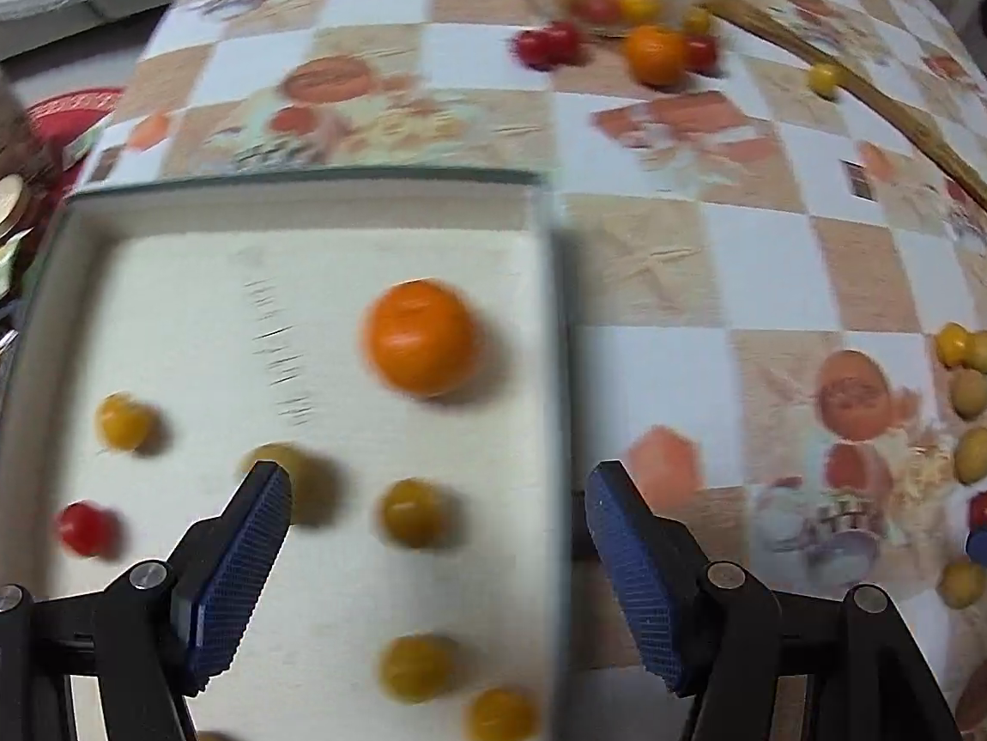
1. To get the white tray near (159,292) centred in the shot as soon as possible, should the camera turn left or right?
left
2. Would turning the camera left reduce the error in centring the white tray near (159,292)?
yes
